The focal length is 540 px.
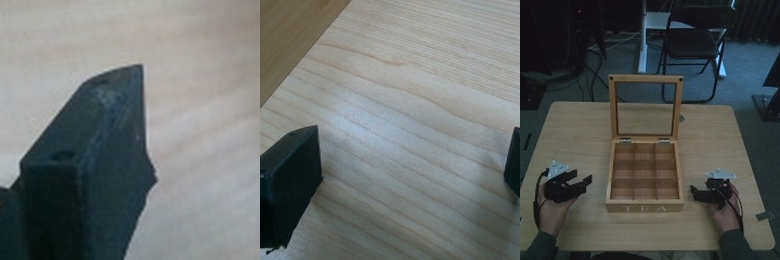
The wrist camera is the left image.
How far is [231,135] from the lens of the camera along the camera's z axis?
0.656 feet

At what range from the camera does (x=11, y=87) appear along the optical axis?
0.209m

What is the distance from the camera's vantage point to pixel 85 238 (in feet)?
0.258

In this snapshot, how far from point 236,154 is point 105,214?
0.120 meters

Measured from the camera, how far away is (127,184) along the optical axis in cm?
9.4

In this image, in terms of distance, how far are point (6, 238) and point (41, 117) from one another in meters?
0.137

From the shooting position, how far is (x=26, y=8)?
0.230 metres

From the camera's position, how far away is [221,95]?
8.24 inches

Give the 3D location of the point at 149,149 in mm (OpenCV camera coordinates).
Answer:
(8, 7, 196)

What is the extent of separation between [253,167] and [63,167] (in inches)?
5.11

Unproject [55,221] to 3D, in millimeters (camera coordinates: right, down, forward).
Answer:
(-10, 12, 78)

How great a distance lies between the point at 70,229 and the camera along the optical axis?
0.078 meters

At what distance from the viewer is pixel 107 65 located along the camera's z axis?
0.709 ft

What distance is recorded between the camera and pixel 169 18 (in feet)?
0.755

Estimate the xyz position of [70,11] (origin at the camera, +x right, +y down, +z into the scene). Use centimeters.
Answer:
(-2.4, -5.0, 23.0)
